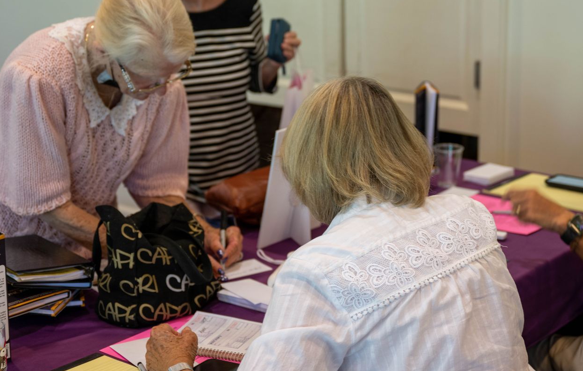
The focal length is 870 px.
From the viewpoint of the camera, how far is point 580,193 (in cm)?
270

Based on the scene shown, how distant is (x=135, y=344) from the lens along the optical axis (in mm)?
1743

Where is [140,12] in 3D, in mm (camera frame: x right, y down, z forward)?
(-344, -394, 1957)

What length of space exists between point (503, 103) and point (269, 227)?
1.41 metres

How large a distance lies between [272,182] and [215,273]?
281 millimetres

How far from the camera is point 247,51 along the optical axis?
9.54 feet

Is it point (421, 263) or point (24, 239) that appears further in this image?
point (24, 239)

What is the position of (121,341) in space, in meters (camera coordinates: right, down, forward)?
(-0.34, 0.32, 1.76)

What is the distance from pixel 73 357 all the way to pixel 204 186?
3.98 feet

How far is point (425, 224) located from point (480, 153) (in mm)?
2034

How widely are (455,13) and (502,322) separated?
2.10m

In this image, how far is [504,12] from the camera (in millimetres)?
3205

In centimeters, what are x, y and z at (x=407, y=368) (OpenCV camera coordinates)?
(18, 28, 135)

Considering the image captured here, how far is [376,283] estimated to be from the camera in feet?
4.41

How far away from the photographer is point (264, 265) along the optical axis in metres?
2.16

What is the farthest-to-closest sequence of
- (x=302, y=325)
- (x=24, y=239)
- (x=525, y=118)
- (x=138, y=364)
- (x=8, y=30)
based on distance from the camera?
(x=8, y=30) → (x=525, y=118) → (x=24, y=239) → (x=138, y=364) → (x=302, y=325)

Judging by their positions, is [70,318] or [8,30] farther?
[8,30]

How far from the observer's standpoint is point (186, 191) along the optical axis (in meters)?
2.46

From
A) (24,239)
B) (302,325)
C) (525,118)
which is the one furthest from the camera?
(525,118)

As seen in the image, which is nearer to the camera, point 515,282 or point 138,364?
point 138,364

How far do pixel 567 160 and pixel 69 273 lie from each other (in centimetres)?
204

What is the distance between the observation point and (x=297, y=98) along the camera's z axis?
266 cm

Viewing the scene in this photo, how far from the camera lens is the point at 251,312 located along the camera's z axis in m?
1.92
